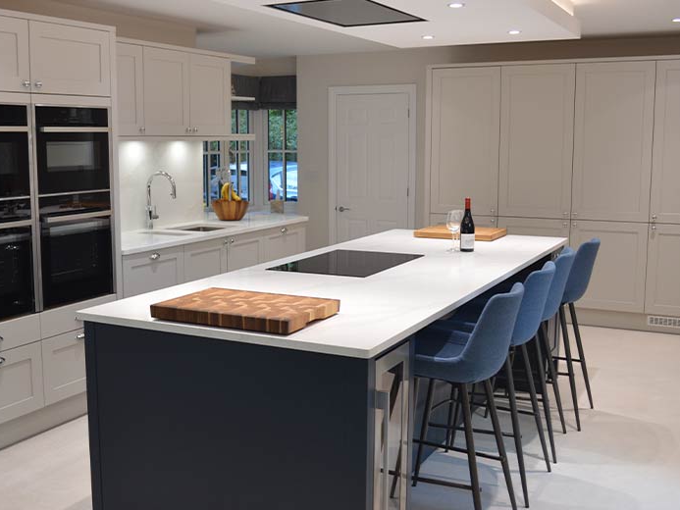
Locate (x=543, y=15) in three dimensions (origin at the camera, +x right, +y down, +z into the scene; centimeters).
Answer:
(106, -126, 428)

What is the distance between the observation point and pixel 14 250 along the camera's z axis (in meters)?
3.94

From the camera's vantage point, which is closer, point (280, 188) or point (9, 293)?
point (9, 293)

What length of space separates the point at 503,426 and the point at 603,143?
3.06 m

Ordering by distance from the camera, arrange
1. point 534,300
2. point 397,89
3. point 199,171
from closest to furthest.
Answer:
point 534,300, point 199,171, point 397,89

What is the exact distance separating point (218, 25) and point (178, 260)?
2.05 meters

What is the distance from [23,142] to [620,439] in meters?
3.45

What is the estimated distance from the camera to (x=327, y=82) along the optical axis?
817 cm

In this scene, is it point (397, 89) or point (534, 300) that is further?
point (397, 89)

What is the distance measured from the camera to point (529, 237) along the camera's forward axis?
5.22 metres

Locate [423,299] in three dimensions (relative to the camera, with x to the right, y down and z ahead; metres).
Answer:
(0.32, 0.17, 3.15)

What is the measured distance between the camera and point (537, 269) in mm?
4924

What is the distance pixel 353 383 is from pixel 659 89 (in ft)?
16.0

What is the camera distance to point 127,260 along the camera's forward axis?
4726 mm

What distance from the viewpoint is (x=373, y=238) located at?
5.14 m

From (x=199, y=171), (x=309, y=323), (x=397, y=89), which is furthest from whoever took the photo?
(x=397, y=89)

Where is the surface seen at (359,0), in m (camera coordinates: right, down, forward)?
(0.09, -1.12, 3.55)

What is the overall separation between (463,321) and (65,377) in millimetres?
2164

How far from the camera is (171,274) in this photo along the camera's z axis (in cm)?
514

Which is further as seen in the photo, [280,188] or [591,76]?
[280,188]

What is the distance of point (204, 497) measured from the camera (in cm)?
283

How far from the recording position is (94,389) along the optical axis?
299 centimetres

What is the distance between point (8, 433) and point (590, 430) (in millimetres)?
3094
